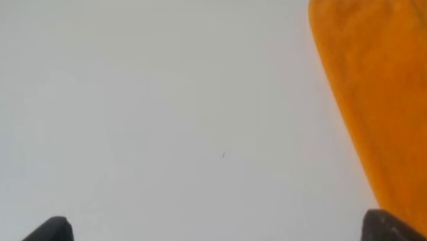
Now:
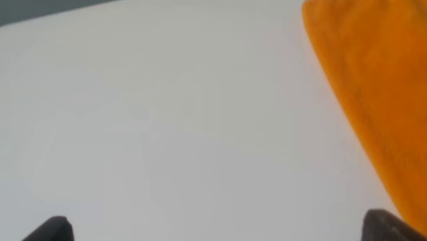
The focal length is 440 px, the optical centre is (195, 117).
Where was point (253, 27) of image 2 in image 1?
[259, 15]
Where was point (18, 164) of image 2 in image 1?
[8, 114]
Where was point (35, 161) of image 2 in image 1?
[26, 114]
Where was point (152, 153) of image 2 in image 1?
[145, 122]
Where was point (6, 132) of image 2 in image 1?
[0, 83]
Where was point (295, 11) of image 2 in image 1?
[301, 6]
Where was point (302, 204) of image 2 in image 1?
[287, 187]
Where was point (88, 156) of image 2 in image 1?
[80, 116]
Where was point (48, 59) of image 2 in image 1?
[50, 18]
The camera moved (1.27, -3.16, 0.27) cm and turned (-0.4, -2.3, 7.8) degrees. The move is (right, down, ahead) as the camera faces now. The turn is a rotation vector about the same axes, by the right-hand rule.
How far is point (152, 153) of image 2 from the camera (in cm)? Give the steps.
In image 1: (145, 122)
Lens distortion: small
With the camera's turn undone = (145, 122) rotated by (0.4, 2.3, -7.8) degrees = (164, 124)
Disparity in y = 124 − 153 = -29 px
Pixels from centre = 124 − 117 = 7 px
Depth = (focal length × move down − pixels from centre × move ahead) / disparity = (440 × (-3.16) − 7 × 0.27) / (-29) = (-1390.4 − 1.89) / (-29) = -1392.29 / (-29) = 48.0 cm
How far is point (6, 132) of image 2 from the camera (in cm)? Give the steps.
In image 1: (0, 83)
Lens distortion: small
With the camera's turn undone = (0, 83) rotated by (0.4, 2.3, -7.8) degrees = (18, 106)
Disparity in y = 106 − 132 = -26 px
Pixels from centre = 106 − 117 = -11 px
Depth = (focal length × move down − pixels from centre × move ahead) / disparity = (440 × (-3.16) − (-11) × 0.27) / (-26) = (-1390.4 − (-2.97)) / (-26) = -1387.43 / (-26) = 53.4 cm
